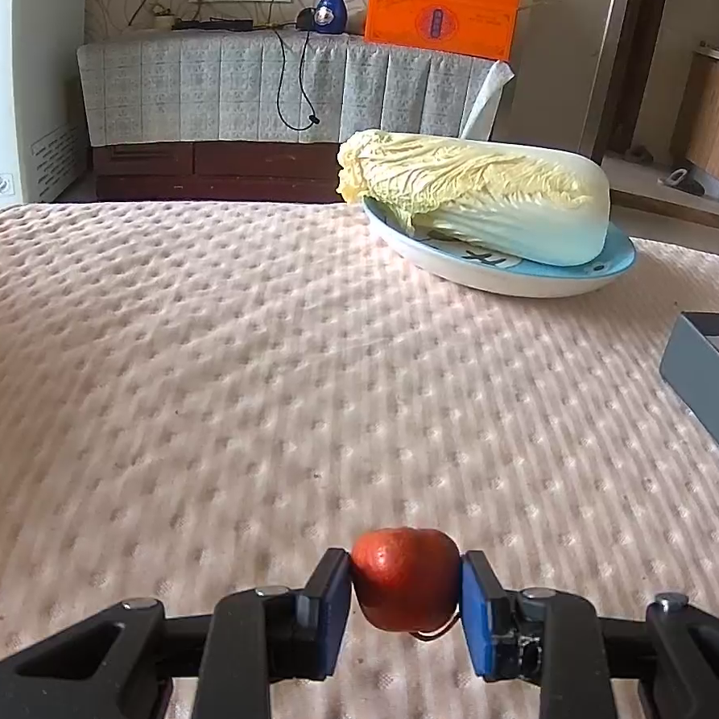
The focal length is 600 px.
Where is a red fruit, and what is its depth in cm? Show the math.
Pixel: (405, 572)
Opposite edges: (405, 527), (405, 631)
Apparent size = 631 - 527 = 104 px
Physical size ~ 2.7 cm
Depth = focal length * physical size / apparent size = 600 * 2.7 / 104 = 15.6 cm
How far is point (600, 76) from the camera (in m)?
1.832
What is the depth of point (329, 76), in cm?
144.1
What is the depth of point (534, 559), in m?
0.225
